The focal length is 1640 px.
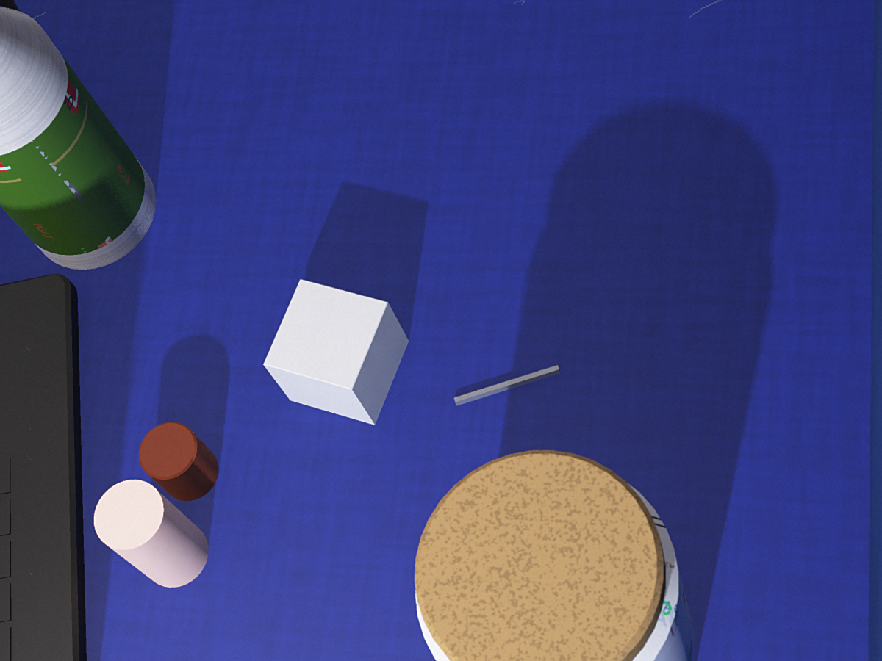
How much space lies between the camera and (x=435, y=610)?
53.8 cm

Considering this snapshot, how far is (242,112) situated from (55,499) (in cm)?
20.6

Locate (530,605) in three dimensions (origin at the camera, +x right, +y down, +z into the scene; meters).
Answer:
(0.029, 0.089, 0.533)

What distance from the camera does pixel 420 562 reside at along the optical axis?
1.792 feet

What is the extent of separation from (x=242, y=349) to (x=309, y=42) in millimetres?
162

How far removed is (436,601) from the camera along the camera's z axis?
0.540m

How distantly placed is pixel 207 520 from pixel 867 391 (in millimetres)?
280

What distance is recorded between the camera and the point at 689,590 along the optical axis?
645 millimetres

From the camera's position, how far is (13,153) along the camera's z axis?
2.201 feet

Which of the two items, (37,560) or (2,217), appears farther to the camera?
(2,217)

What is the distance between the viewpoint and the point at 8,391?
0.730 metres

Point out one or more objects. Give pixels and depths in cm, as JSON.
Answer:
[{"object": "cylinder", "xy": [178, 461], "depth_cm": 67.9}, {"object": "jar", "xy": [550, 568], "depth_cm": 53.7}]

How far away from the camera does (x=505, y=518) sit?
0.547m

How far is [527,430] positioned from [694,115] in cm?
16.4

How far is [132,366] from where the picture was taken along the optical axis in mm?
737

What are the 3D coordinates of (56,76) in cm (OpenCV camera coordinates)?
(-15.6, -10.3, 66.8)

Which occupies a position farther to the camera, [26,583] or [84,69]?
[84,69]

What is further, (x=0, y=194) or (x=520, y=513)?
(x=0, y=194)
